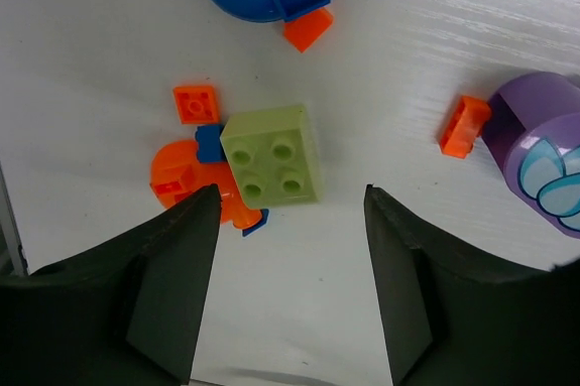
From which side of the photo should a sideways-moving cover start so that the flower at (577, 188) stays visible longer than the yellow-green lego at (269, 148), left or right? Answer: left
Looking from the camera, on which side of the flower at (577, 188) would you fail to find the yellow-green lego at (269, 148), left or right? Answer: right
